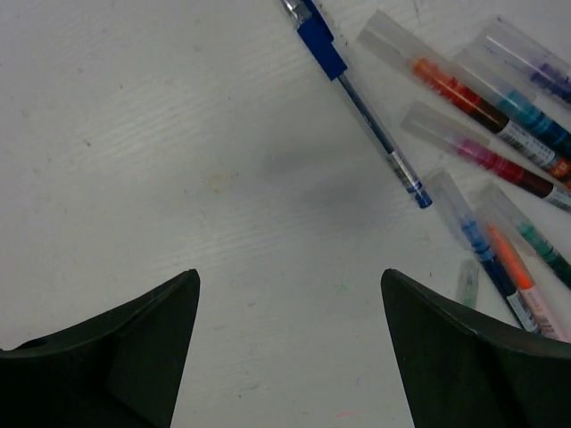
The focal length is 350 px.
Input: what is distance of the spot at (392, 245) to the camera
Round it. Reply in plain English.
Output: The depth at the spot at (392, 245) is 21 cm.
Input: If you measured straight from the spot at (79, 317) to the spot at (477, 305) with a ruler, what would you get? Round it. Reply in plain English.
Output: distance from the spot at (79, 317) to the spot at (477, 305) is roughly 28 cm
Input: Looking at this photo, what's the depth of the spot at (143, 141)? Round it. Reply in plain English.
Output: The z-distance from the camera to the spot at (143, 141) is 20 cm.
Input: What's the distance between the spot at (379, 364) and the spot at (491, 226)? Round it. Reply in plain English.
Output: In the real scene, the spot at (379, 364) and the spot at (491, 226) are separated by 12 cm, point to point.
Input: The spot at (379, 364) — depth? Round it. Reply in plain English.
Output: The spot at (379, 364) is at a depth of 24 cm.
